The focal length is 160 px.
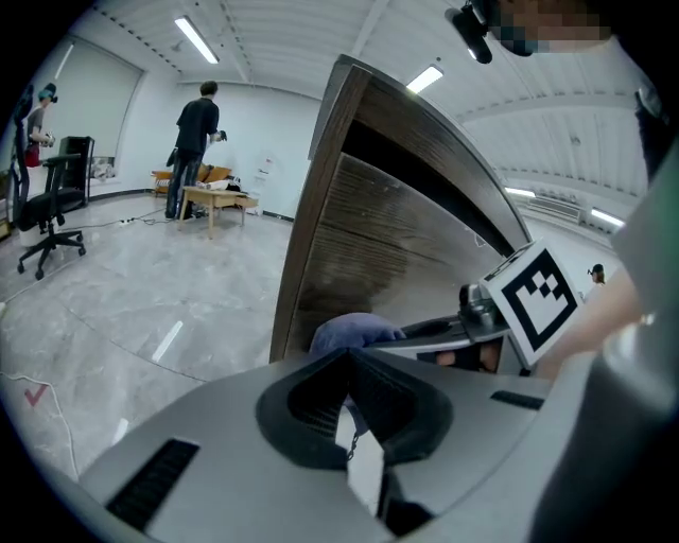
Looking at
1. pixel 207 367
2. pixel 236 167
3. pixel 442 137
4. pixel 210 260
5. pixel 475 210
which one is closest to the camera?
pixel 442 137

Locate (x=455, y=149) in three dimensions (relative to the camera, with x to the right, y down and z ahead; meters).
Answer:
(0.125, -0.135, 0.128)

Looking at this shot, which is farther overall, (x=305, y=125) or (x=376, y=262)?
(x=305, y=125)

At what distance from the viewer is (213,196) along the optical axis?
1.196 metres

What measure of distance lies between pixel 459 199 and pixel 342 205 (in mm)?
157

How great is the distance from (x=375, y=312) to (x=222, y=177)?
12.319ft

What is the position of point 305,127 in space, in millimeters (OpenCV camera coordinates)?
(-750, -2942, 2583)

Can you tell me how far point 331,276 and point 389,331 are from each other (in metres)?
0.081

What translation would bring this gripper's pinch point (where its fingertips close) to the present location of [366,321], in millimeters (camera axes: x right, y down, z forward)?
(16, -4, 42)

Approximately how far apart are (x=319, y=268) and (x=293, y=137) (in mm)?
3788

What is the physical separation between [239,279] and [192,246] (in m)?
0.686

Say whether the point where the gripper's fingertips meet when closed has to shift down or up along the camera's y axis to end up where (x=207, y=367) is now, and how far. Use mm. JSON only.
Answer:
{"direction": "down", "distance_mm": 292}

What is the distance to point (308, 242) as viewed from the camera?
0.137 meters

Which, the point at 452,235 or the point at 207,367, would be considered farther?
the point at 207,367

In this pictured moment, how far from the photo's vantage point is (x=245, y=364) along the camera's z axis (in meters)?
0.508

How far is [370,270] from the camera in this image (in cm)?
17.0

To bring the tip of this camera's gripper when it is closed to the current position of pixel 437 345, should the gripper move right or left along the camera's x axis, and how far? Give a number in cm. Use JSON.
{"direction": "right", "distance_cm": 6.7}

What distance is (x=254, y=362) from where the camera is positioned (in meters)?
0.531

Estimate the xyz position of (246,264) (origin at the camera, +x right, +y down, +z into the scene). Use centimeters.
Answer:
(-76.6, -5.7, 118.4)

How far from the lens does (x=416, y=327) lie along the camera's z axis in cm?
17.4

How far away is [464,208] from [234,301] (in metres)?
1.001

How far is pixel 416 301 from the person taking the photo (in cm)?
21.8

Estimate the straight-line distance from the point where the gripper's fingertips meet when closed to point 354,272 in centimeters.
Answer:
7.7

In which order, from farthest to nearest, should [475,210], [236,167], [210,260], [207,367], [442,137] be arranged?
[236,167] → [210,260] → [207,367] → [475,210] → [442,137]

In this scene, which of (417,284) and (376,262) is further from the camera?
(417,284)

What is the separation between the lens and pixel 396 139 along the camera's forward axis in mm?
114

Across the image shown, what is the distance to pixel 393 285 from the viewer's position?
0.622 feet
